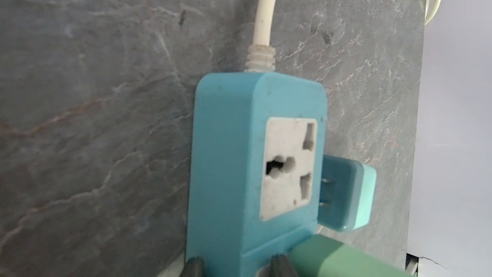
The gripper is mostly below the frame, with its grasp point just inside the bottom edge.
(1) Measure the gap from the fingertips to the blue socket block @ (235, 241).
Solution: roughly 1.7 cm
